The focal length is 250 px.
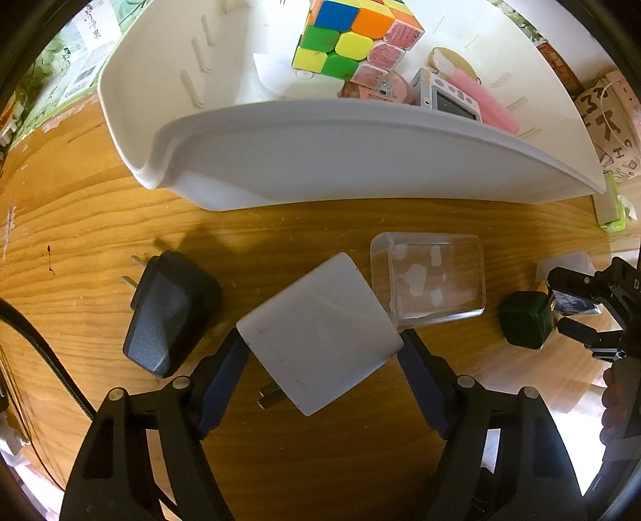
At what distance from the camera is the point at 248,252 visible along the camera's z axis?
0.403 feet

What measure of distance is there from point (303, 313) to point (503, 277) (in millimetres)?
159

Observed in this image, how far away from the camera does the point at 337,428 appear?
0.125 meters

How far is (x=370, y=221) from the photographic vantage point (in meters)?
0.135

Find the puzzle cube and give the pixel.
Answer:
[353,36]

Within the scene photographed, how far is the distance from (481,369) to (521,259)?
0.099 m

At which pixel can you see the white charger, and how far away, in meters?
(320, 336), 0.097 meters

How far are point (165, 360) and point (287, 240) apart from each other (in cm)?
8.6

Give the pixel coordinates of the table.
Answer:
[100,224]

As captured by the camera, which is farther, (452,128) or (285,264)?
(285,264)

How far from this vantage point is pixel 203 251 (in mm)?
118

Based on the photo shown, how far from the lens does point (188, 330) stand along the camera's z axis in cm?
9.5

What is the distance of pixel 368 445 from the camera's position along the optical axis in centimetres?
12.7

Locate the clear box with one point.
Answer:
[433, 276]

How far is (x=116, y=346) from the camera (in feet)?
0.343

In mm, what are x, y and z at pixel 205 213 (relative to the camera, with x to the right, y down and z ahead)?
(-62, -29, 120)

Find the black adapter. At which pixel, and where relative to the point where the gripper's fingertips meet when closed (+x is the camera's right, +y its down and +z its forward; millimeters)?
(168,313), offset (-66, -15, -39)

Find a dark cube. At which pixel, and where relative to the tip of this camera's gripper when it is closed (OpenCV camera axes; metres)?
[525, 320], offset (0.139, 0.001, -0.009)

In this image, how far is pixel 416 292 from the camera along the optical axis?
0.110 m

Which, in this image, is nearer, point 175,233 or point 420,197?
point 175,233

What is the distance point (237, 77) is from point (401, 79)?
0.111 m

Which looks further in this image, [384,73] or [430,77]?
[430,77]

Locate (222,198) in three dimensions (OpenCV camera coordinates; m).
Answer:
(-0.042, -0.030, 0.097)
